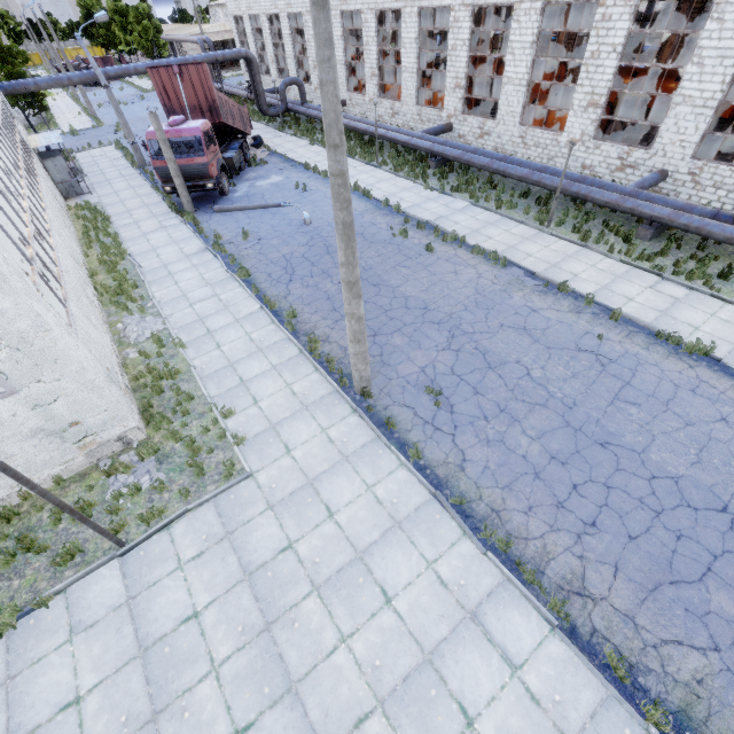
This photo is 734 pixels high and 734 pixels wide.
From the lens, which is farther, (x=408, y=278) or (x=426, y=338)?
(x=408, y=278)

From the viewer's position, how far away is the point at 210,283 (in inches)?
586

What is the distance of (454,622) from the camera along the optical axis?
6488mm

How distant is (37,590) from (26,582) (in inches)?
13.7

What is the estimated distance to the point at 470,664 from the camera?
6.07 meters

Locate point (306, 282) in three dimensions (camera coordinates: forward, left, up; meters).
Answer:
(14.48, 2.38, 3.33)

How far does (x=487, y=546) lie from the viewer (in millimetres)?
7316

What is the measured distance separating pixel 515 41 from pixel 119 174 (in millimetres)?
26237

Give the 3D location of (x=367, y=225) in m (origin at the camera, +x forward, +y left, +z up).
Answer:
(17.64, -0.03, 6.81)

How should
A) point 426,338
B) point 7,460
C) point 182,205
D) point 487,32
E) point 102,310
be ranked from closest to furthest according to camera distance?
point 7,460 → point 426,338 → point 102,310 → point 182,205 → point 487,32

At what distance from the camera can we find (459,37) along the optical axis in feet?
71.5

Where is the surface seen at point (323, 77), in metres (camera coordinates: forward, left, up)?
(5.31, 0.62, 4.19)

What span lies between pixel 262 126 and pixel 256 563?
36601 mm

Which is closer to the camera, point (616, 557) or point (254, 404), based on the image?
point (616, 557)

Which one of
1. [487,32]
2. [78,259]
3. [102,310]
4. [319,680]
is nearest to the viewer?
[319,680]

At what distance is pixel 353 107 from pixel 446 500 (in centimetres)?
3544

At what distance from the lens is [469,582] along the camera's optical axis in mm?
6906

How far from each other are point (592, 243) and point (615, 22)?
10051 mm

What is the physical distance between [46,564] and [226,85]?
174ft

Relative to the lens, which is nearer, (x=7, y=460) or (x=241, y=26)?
(x=7, y=460)

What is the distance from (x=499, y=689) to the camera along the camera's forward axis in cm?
583

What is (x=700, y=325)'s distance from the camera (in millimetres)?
11328

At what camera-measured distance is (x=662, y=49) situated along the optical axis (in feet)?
92.2
